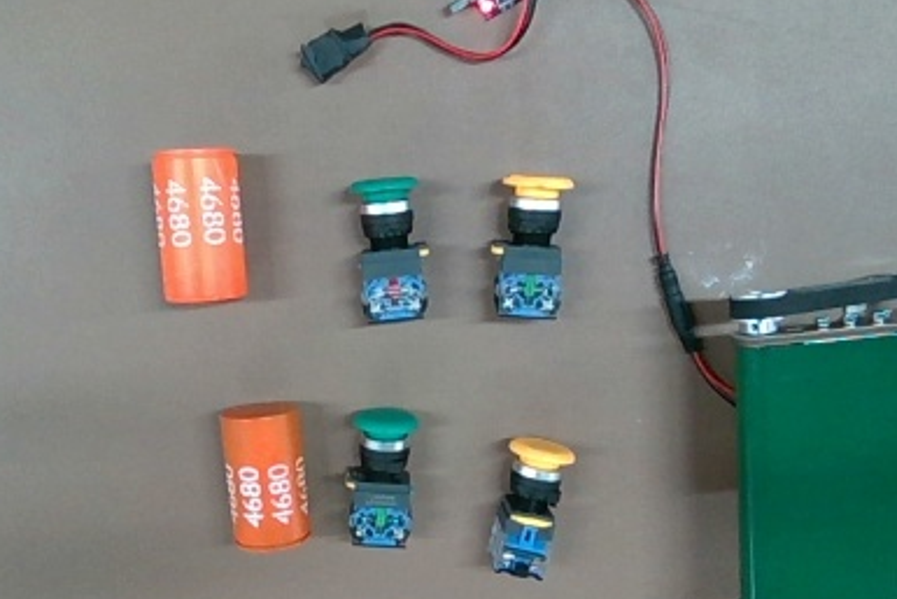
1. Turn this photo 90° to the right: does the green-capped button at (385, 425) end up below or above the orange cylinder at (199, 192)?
below
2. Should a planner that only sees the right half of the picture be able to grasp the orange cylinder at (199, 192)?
no
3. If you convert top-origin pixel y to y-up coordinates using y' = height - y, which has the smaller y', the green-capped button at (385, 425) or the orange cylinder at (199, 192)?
the green-capped button
